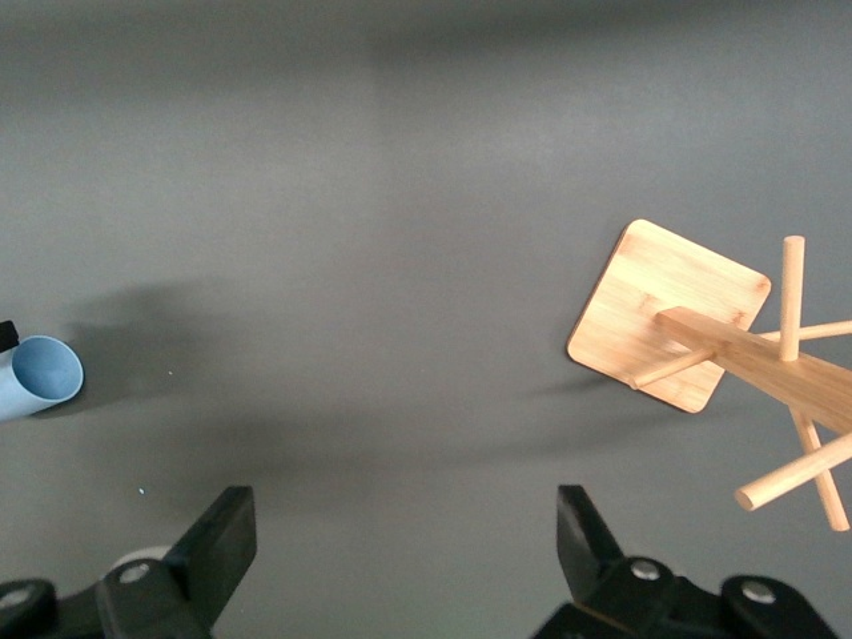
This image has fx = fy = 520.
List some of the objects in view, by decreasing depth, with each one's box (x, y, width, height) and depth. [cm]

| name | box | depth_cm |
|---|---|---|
| light blue cup | [0, 335, 84, 87] | 56.7 |
| wooden mug rack | [567, 220, 285, 311] | 51.6 |

